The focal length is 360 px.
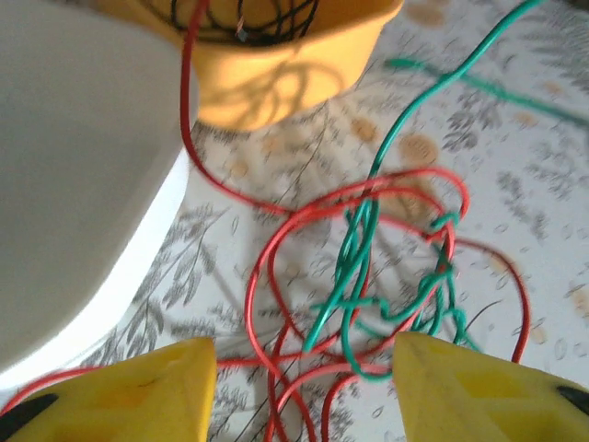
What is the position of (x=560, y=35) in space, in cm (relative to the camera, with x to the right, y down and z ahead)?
(25.9, -18.3, 34.9)

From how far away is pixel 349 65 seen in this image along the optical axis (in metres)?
0.226

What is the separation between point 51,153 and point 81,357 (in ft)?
0.388

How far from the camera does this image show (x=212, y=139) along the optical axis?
0.223 meters

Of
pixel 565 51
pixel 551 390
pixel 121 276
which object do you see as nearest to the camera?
pixel 551 390

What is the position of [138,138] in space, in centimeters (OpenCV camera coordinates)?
(-9.3, -4.9, 20.9)

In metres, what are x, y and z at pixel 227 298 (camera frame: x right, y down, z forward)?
(-0.034, 0.037, 0.174)

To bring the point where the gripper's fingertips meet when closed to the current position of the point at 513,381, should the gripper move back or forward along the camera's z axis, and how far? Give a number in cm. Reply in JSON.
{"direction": "back", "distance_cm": 2.7}

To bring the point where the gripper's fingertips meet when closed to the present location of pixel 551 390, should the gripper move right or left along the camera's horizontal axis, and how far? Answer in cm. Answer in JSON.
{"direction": "right", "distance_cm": 4.2}

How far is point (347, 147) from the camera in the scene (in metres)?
0.235

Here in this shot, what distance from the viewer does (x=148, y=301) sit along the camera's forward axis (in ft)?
0.552

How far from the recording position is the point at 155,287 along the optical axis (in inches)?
6.77

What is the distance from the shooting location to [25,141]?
20.0cm

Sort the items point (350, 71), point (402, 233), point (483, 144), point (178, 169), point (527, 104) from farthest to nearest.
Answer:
point (527, 104)
point (483, 144)
point (350, 71)
point (402, 233)
point (178, 169)

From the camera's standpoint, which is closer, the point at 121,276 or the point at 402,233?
the point at 121,276

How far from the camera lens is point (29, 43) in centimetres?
18.2

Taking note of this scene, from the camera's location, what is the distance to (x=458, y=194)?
0.228m

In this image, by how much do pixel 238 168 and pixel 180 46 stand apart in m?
0.073

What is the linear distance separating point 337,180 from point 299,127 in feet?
0.155

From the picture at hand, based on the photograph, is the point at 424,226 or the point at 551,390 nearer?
the point at 551,390

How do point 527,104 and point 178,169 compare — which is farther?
point 527,104

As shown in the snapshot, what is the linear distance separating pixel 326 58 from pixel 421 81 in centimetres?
12.0

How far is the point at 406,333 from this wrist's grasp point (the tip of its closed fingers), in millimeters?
26

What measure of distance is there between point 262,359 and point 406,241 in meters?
0.103

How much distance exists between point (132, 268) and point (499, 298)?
184 millimetres

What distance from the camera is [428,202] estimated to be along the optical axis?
0.220 metres

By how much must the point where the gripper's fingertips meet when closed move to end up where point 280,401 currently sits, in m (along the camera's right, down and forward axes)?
(-0.009, 0.043, 0.059)
